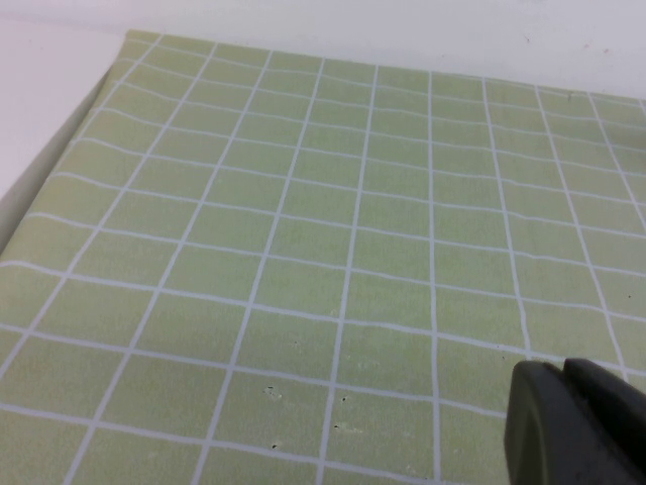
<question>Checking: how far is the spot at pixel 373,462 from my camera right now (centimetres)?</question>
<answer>Its depth is about 29.2 centimetres.</answer>
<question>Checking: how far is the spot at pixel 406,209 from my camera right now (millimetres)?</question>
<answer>Close to 446 millimetres.</answer>
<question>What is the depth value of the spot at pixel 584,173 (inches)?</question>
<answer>The depth is 20.1 inches.</answer>
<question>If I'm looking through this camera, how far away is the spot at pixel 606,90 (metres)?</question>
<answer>0.629 metres.</answer>
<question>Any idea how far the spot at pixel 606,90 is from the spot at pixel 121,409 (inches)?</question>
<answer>22.2 inches</answer>
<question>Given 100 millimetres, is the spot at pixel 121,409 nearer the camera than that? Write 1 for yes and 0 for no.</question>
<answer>0</answer>
